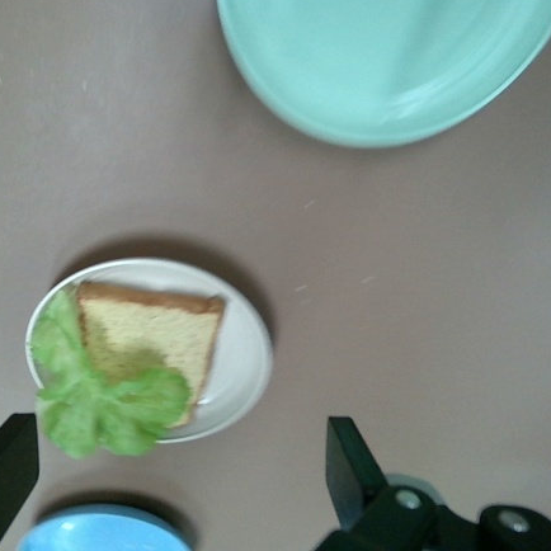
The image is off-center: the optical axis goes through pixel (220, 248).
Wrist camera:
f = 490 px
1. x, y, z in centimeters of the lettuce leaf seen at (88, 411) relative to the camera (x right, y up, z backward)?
-11.1, -13.8, -41.2
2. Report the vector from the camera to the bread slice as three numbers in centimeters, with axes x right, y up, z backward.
-4.2, -6.6, -40.0
